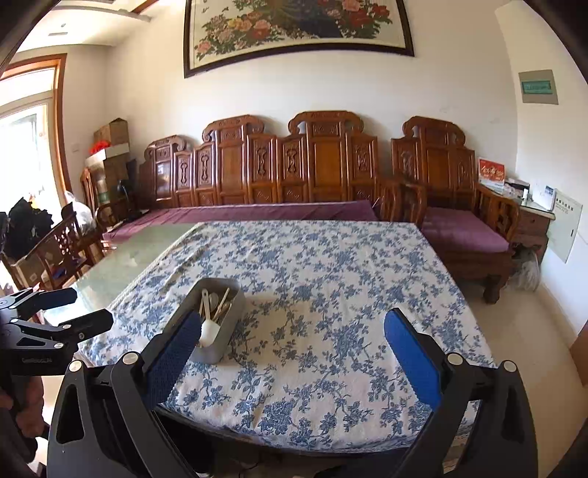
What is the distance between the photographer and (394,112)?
4.161 feet

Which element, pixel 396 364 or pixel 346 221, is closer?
pixel 396 364

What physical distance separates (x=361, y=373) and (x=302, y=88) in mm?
1671

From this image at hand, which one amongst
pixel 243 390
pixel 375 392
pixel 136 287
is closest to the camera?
pixel 375 392

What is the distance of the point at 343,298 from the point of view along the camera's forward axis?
0.515 metres

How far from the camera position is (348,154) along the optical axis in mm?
1408

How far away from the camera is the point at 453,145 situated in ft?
3.953

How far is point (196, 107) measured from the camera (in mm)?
1481

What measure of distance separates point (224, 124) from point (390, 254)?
4.969 ft

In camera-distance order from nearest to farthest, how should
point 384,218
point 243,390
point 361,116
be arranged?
point 243,390
point 384,218
point 361,116

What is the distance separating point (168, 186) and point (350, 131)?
61.28 inches

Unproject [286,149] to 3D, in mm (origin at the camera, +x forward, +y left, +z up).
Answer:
(1484, 46, 695)

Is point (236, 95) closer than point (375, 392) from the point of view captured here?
No

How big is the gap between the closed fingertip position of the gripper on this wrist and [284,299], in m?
0.409

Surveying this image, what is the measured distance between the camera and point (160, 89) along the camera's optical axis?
141.6 cm

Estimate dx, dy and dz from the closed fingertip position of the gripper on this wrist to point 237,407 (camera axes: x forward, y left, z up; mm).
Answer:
(163, 90, -220)

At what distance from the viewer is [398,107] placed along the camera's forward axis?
48.90 inches

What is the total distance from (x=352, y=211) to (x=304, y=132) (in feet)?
2.176

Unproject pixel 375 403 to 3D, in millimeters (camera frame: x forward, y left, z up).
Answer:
(280, -131, -246)

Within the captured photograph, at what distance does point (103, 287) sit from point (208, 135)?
4.617 ft

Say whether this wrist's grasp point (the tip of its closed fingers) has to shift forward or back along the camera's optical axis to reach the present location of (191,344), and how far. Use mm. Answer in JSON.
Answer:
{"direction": "back", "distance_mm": 30}

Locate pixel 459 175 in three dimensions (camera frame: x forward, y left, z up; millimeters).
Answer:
(1255, -1212, 525)

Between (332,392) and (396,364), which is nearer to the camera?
(332,392)

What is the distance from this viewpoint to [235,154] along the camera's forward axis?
1.559 metres

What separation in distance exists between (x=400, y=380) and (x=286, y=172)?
4.758ft

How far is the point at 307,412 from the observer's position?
0.928 ft

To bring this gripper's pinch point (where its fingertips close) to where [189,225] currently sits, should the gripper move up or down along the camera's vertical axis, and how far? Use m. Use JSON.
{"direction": "up", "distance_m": 0.149}
